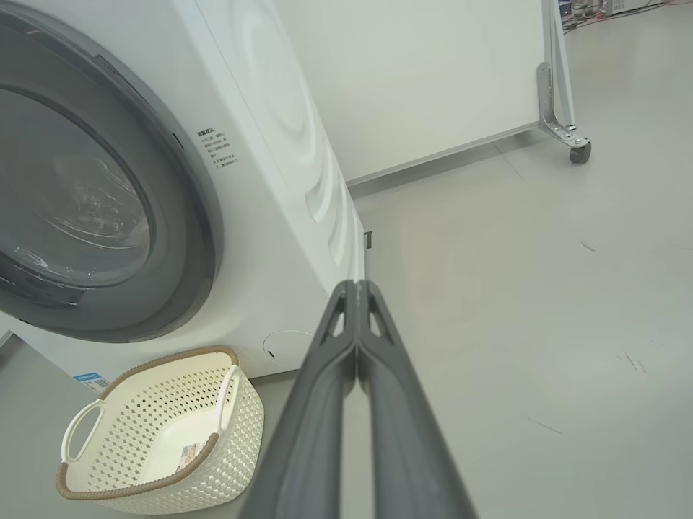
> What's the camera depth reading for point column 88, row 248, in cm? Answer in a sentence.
Point column 88, row 248 appears at a camera distance of 57.8 cm.
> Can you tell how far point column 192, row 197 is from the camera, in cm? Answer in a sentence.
Looking through the camera, point column 192, row 197 is about 42.0 cm away.
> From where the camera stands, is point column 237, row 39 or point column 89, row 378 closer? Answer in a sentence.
Between point column 237, row 39 and point column 89, row 378, the one more in the foreground is point column 237, row 39.
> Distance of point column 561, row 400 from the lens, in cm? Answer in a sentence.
In camera coordinates, point column 561, row 400 has a depth of 49.9 cm.
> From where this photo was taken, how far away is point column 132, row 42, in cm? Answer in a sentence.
Looking through the camera, point column 132, row 42 is about 36.2 cm away.
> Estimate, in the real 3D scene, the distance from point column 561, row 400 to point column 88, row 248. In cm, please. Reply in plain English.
Straight-line distance, point column 561, row 400 to point column 88, row 248: 77.6 cm.
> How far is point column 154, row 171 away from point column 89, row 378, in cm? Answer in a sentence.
Between point column 154, row 171 and point column 89, row 378, the distance is 54.1 cm.
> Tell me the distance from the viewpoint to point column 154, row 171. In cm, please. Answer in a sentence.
Point column 154, row 171 has a depth from the camera of 41.5 cm.
